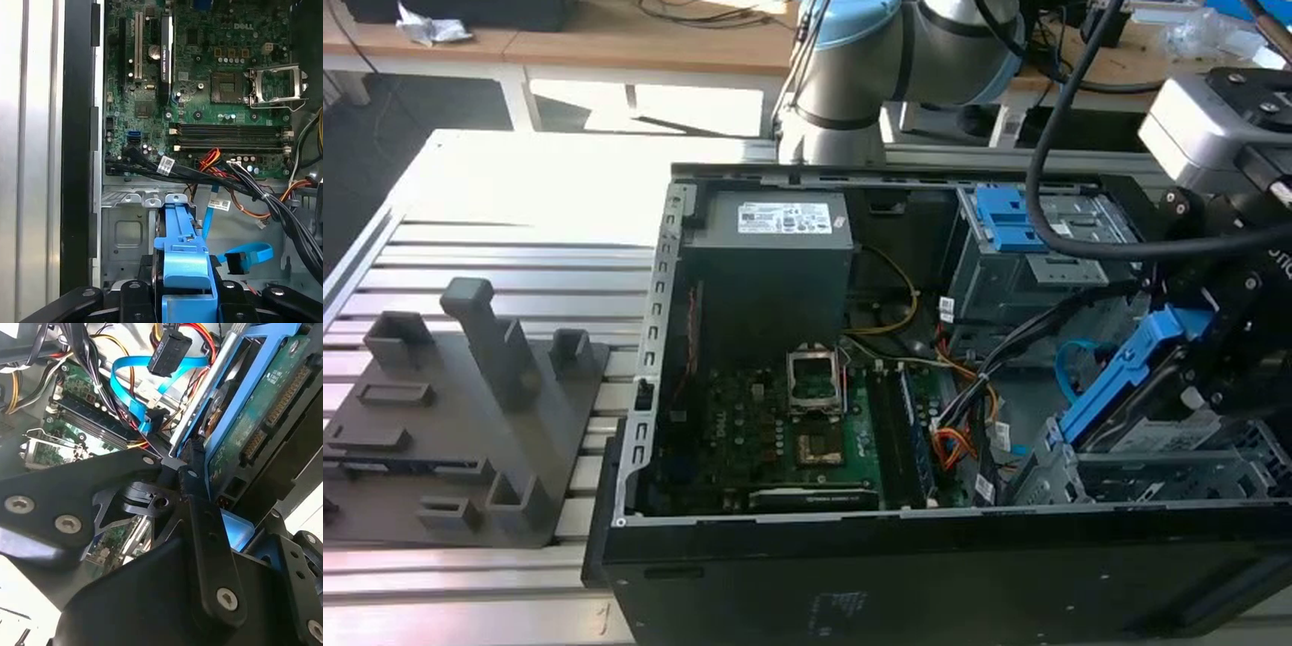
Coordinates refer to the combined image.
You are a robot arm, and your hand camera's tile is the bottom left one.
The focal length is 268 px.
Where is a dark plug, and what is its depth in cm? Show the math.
Location: (171, 352)
Edges: (156, 347), (181, 361)
Apparent size = √((181 − 156)² + (361 − 347)²) = 29 px
True size ≈ 1.5 cm
Depth = focal length × true size / apparent size = 268 × 1.5 / 29 = 13.9 cm
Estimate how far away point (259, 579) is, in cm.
8.3
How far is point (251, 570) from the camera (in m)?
0.08
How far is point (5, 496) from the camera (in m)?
0.07
